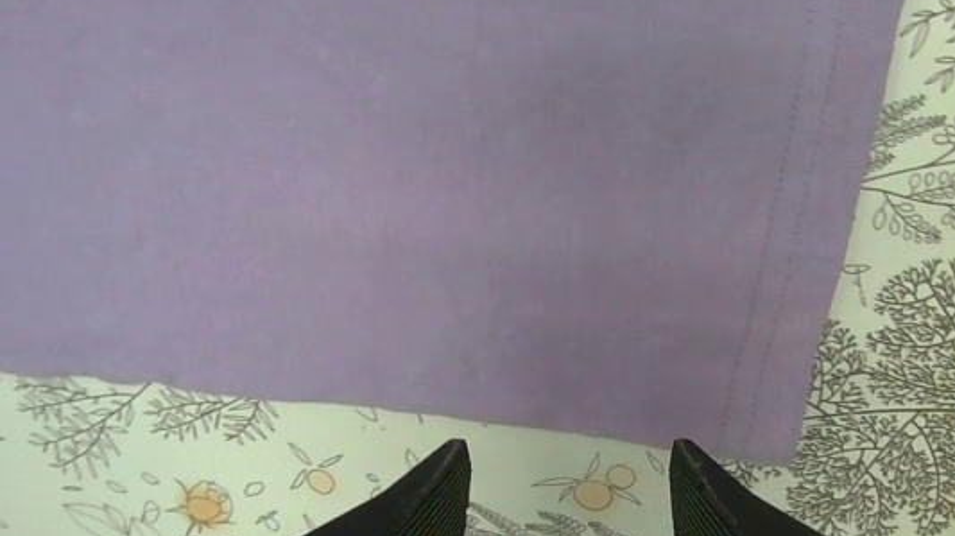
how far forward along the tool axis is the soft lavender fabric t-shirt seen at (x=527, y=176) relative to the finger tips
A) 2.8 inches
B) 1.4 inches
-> A)
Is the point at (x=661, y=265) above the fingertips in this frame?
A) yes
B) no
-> A)
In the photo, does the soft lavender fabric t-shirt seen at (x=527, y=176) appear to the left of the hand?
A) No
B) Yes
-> B)
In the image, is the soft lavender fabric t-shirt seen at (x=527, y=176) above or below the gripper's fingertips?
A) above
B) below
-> A)
